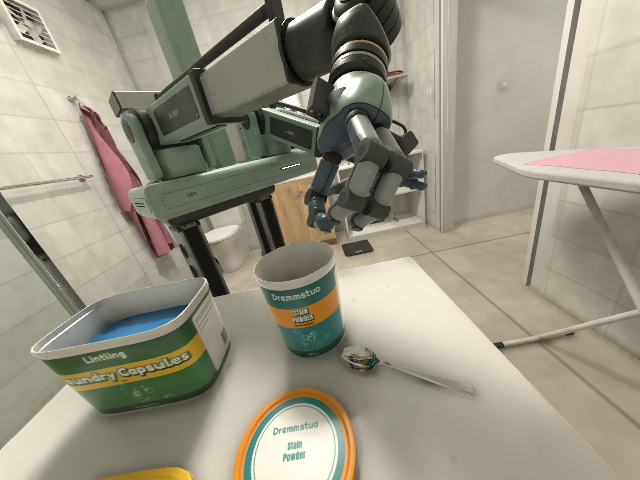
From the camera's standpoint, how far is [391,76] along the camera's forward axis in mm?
2165

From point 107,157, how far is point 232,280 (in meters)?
1.416

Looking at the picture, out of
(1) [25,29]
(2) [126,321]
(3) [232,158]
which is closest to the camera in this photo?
(2) [126,321]

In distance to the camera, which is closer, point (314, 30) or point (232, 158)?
point (314, 30)

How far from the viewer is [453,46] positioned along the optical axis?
176.6 cm

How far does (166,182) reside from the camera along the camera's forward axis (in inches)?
22.12

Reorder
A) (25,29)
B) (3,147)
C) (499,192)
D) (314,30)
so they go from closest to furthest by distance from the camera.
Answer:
(314,30), (3,147), (25,29), (499,192)

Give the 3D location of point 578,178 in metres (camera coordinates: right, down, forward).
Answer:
(0.706, -0.168, 0.619)

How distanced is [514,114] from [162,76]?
11.274 feet

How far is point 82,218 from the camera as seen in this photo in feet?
5.018

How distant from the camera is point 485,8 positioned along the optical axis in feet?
5.918

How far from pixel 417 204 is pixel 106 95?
3166mm

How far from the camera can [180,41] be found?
66.6 centimetres

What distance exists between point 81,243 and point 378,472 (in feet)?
6.842

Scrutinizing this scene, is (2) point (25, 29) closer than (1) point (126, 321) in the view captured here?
No

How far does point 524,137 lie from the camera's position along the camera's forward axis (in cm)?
219.0

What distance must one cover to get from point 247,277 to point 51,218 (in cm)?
141.9

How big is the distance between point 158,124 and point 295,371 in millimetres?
625

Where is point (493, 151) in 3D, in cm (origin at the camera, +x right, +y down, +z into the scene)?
(170.4, -86.9, 222.4)

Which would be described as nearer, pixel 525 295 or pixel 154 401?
pixel 154 401

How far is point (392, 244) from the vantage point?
2370 mm

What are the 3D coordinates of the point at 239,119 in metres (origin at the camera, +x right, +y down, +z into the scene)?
(-0.166, -0.249, 0.468)

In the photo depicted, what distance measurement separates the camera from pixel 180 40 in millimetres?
666
